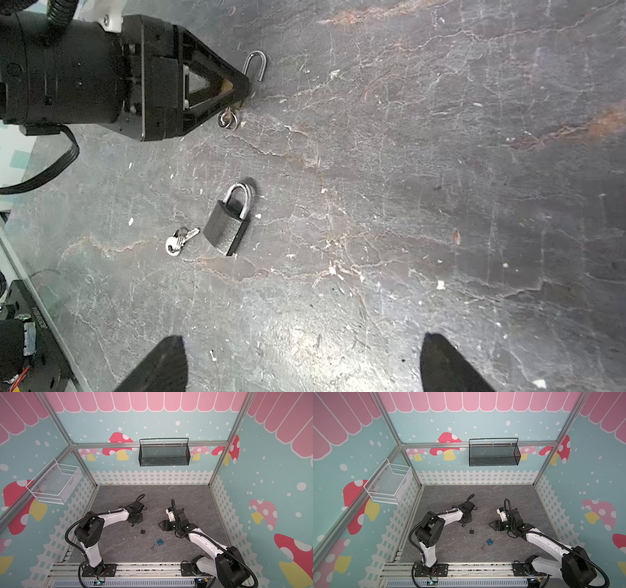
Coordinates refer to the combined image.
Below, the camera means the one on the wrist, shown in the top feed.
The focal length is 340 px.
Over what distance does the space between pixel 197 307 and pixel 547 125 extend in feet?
0.860

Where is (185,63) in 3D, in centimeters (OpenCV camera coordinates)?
(-8.6, -8.5, 21.8)

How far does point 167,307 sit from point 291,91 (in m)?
0.203

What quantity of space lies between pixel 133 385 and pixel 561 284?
0.170 metres

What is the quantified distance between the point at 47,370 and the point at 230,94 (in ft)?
1.162

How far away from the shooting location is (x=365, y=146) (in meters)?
0.215

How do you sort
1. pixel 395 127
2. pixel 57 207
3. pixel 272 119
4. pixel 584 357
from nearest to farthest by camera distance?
pixel 584 357, pixel 395 127, pixel 272 119, pixel 57 207

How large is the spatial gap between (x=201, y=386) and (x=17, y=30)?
0.242 meters

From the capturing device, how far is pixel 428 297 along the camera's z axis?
184 millimetres

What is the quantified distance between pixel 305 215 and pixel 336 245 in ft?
0.103

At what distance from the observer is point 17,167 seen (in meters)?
0.587

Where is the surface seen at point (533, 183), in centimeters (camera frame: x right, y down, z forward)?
(10.6, -0.6, 16.6)

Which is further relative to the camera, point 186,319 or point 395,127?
point 186,319

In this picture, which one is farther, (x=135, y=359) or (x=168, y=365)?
(x=135, y=359)

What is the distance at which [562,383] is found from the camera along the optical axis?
0.152m

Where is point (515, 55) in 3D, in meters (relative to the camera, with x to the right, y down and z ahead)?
(0.107, -0.070, 0.176)

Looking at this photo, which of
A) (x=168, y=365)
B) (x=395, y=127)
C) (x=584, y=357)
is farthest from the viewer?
(x=395, y=127)

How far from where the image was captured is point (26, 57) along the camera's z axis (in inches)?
6.11

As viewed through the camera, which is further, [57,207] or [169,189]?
[57,207]

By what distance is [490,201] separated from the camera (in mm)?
174

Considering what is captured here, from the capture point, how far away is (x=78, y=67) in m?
0.172

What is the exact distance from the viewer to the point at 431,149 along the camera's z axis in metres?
0.193

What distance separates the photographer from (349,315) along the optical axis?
20.6 centimetres
